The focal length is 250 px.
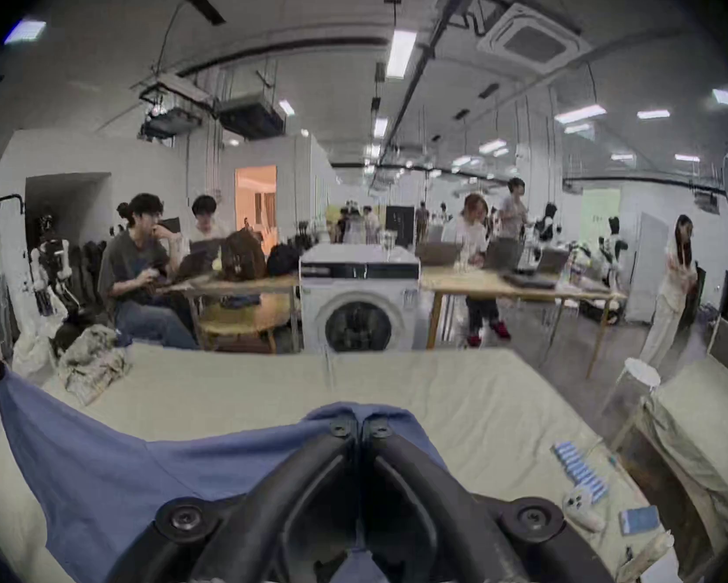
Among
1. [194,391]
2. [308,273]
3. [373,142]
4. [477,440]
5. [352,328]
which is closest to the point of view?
[477,440]

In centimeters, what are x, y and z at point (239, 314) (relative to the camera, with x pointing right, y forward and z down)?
(-85.4, 156.1, 15.2)

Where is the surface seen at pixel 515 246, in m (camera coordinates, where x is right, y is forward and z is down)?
(1.042, 1.498, -0.325)

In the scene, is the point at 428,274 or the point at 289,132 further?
the point at 289,132

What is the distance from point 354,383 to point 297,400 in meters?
0.178

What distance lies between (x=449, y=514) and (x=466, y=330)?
2.136 meters

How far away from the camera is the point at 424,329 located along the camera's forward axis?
1.327 m

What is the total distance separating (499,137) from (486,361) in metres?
7.220

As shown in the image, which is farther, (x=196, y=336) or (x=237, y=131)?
(x=237, y=131)

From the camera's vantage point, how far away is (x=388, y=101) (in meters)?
5.513

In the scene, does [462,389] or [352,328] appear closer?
[462,389]

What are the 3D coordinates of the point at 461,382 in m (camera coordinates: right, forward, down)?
(0.307, 0.704, 0.278)

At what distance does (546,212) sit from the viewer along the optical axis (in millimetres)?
3116

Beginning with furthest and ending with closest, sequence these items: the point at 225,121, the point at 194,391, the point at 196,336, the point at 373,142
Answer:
1. the point at 373,142
2. the point at 225,121
3. the point at 196,336
4. the point at 194,391

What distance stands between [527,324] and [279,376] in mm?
2793

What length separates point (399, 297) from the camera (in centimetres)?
120.4

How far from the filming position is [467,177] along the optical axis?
7.009 m

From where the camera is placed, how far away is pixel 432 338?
1.312 metres

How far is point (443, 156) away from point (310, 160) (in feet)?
13.726

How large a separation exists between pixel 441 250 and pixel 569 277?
1.173m

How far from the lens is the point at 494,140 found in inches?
220.14

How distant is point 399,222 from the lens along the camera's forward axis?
7316mm

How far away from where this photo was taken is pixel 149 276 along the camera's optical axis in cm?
116.4
